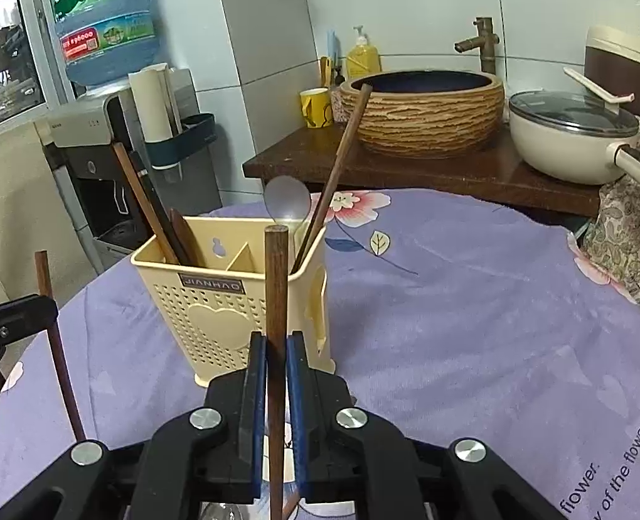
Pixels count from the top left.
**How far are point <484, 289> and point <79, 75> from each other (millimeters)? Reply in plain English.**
It comes to 973 millimeters.

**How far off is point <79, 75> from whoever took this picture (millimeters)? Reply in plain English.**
Estimated at 739 millimeters.

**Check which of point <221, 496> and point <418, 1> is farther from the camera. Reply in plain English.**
It would be point <418, 1>.

